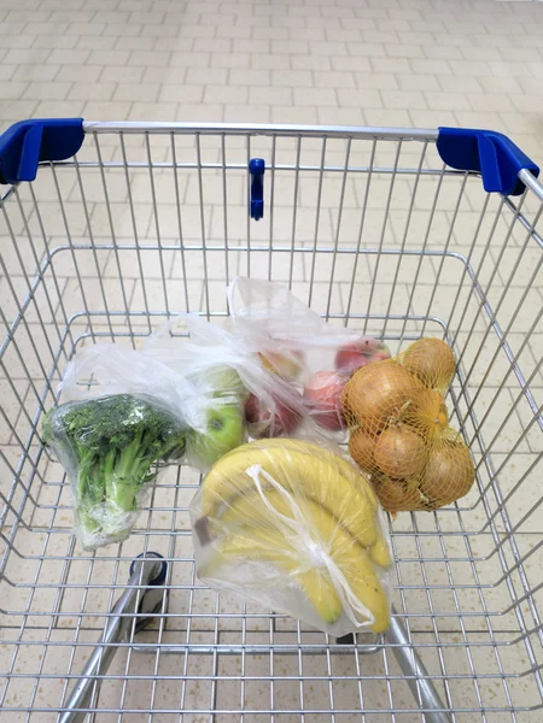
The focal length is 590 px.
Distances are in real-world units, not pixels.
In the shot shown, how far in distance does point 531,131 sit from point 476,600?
182cm

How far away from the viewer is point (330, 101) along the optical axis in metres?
2.30

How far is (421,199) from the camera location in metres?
1.87

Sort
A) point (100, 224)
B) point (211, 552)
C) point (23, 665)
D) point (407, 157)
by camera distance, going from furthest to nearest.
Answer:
point (407, 157)
point (100, 224)
point (23, 665)
point (211, 552)

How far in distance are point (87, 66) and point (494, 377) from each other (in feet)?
6.88

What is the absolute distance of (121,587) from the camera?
24.5 inches

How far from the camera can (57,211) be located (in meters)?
1.78

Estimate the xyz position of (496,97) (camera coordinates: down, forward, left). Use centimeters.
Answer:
(-108, 239, -91)

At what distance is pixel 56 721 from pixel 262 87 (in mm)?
2251

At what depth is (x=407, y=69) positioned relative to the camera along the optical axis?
2541mm

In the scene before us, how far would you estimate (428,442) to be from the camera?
0.66m

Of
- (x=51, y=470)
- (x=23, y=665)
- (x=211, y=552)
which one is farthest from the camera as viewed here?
(x=51, y=470)

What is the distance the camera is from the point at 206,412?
2.31 feet

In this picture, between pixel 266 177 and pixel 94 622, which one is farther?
pixel 266 177

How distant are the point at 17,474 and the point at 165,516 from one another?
486 millimetres

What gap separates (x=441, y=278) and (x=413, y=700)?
105cm

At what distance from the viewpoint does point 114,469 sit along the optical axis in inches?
25.8

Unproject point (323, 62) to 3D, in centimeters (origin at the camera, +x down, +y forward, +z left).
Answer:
(-131, 257, -23)

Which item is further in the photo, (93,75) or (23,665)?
(93,75)

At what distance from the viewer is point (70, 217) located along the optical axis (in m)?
1.74

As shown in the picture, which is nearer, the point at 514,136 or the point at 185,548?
the point at 185,548

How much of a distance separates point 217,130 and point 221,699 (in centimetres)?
84

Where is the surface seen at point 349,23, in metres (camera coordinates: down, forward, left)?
(-1.65, 2.88, -0.38)
